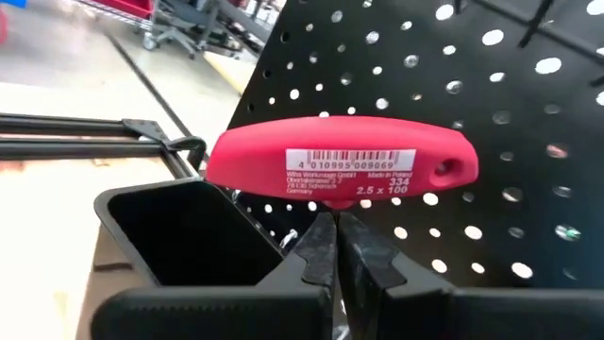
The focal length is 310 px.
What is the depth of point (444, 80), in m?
0.148
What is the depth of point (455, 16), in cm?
14.2
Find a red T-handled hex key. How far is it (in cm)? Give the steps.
Pixel: (343, 160)
Edges: (209, 162), (477, 162)
Apparent span = 477 - 209 = 268 px
Actual span ≈ 7.7 cm
Distance from the camera = focal length * actual span / apparent span = 310 * 7.7 / 268 = 8.9 cm
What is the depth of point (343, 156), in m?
0.083
